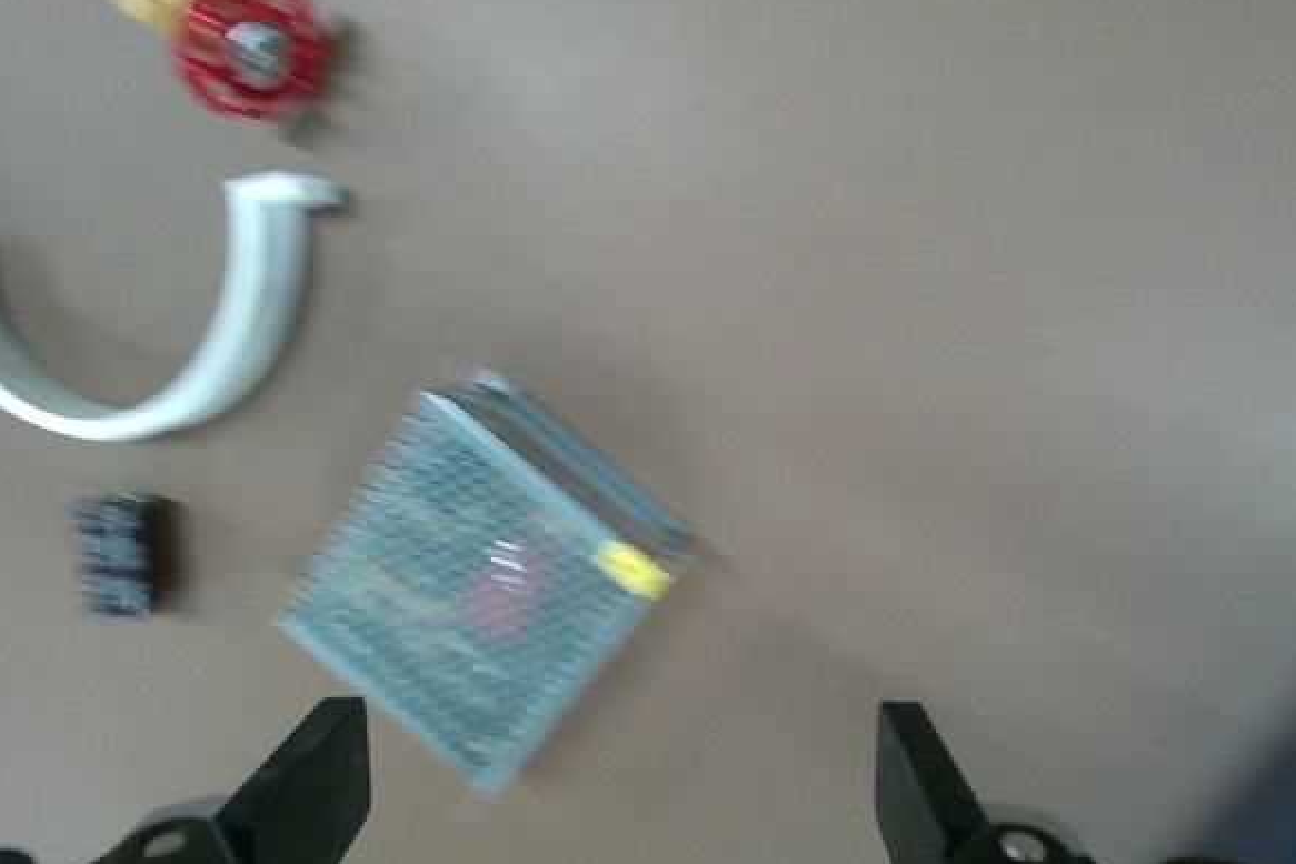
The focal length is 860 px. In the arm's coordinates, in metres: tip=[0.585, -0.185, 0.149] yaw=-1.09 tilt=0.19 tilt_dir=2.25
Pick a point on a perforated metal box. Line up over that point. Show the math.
Perforated metal box: at (494, 558)
Spot straight below the gripper: (726, 539)
Gap right in the image ≈ -0.075 m
Gap up in the image ≈ 0.001 m
Image right, in the arm's axes = (cos(yaw), sin(yaw)) = (cos(-1.09), sin(-1.09)) = (0.462, -0.887)
Image up, in the arm's axes = (-sin(yaw), cos(yaw)) = (0.887, 0.462)
Move = gap right · image right + gap up · image up = -0.075 · (0.462, -0.887) + 0.001 · (0.887, 0.462) = (-0.034, 0.067) m
Goal = tip + move = (0.585, -0.185) + (-0.034, 0.067) = (0.551, -0.118) m
Distance to move = √((-0.034)² + 0.067²) = 0.075 m
Lined up before the move (within 0.02 m)? 0.075 ≥ 0.02, so no
